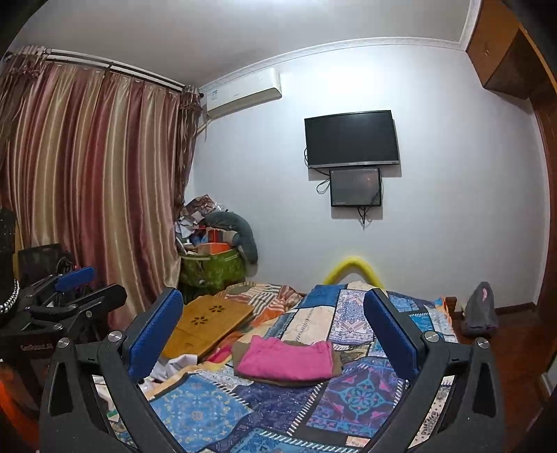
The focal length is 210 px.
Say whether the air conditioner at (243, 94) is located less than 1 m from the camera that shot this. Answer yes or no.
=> no
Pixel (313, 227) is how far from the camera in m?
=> 1.80 m
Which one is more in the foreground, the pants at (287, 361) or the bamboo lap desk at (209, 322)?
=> the pants
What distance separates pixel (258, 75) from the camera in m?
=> 1.70 m
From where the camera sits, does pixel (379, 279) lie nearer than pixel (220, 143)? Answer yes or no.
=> yes
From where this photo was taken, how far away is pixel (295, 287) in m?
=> 1.93 m
